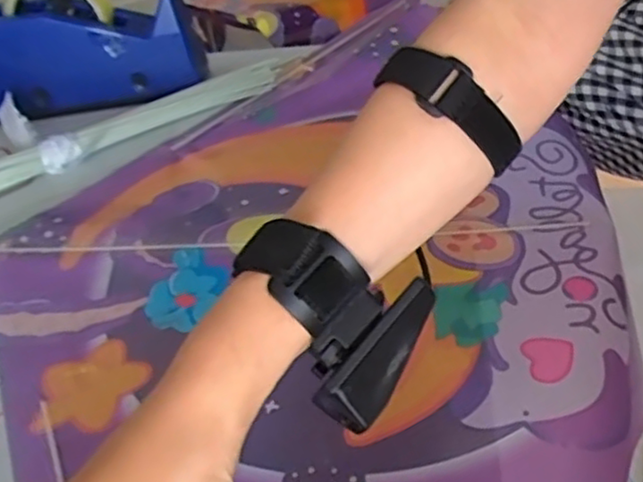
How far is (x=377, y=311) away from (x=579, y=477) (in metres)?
0.125

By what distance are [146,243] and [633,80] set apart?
0.381m

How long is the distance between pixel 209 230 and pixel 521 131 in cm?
26.2

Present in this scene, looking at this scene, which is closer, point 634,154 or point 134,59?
point 634,154

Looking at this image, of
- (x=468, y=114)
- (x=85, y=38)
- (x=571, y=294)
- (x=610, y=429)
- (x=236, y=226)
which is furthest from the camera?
(x=85, y=38)

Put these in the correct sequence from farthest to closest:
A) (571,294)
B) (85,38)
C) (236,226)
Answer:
(85,38) > (236,226) > (571,294)

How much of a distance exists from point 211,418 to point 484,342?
6.99 inches

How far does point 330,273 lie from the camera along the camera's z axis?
10.94 inches

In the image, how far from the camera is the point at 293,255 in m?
0.271

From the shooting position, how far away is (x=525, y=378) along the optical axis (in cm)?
35.8

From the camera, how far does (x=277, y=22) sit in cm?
89.0

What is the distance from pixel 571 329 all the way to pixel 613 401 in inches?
1.86

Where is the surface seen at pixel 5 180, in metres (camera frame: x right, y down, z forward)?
(-0.258, -0.053, 0.592)

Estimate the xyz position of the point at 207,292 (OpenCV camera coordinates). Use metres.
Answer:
(-0.072, 0.033, 0.456)

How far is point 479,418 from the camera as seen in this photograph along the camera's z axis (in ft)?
1.137

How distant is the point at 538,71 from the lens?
29.1cm

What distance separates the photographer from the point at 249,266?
0.292 m

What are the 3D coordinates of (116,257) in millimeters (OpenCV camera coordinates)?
(-140, 10, 491)

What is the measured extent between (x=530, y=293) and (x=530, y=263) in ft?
0.089

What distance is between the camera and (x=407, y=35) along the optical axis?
691 millimetres

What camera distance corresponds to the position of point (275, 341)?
275 mm

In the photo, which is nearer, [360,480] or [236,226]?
[360,480]

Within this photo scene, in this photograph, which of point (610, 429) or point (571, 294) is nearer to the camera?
point (610, 429)
